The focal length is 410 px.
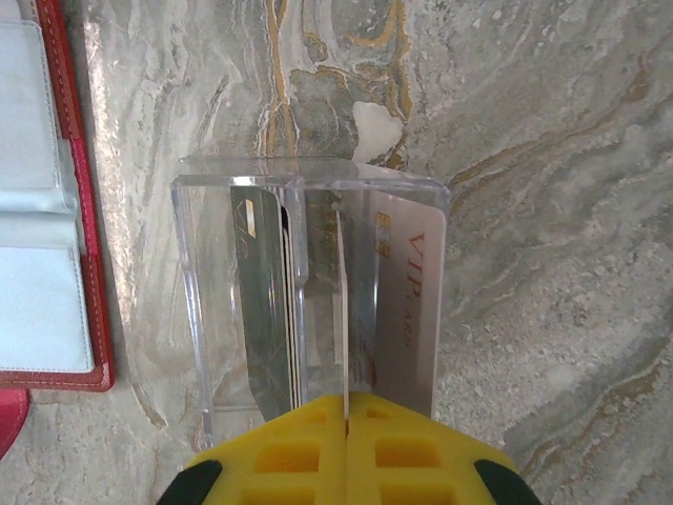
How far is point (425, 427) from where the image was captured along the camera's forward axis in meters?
0.072

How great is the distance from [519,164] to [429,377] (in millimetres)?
92

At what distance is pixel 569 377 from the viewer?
171mm

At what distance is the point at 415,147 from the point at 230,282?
0.282 feet

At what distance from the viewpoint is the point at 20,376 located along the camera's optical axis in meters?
0.166

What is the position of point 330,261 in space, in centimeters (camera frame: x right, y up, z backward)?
(-0.3, -0.3, -15.5)

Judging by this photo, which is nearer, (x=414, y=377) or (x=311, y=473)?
(x=311, y=473)

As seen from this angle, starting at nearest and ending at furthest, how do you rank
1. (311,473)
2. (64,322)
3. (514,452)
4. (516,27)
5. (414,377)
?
1. (311,473)
2. (414,377)
3. (516,27)
4. (64,322)
5. (514,452)

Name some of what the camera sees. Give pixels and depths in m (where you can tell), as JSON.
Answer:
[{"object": "clear plastic tray", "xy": [195, 316]}, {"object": "pale VIP card", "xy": [410, 305], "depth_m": 0.099}]

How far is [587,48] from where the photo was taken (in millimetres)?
135

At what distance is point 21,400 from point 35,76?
0.133 meters

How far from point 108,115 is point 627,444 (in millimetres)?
250

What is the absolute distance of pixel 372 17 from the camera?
0.438ft

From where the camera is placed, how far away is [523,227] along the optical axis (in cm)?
15.3

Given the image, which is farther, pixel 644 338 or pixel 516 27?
pixel 644 338

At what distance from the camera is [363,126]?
143 mm

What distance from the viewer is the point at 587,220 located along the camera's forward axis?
0.498 feet

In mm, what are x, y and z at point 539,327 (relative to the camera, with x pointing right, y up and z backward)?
(81, -30, -164)
